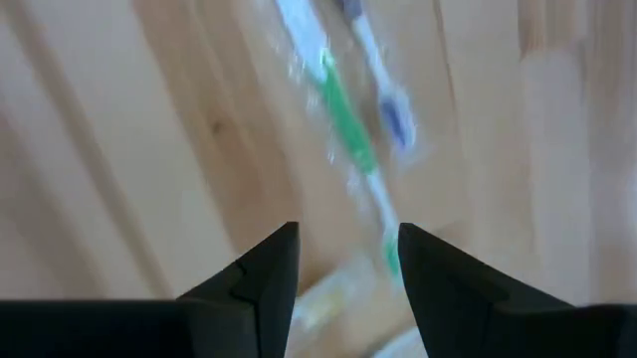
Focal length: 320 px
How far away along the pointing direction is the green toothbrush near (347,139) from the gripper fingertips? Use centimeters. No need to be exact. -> 6 centimeters
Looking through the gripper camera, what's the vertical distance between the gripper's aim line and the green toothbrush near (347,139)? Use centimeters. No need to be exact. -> Up: 2 centimeters
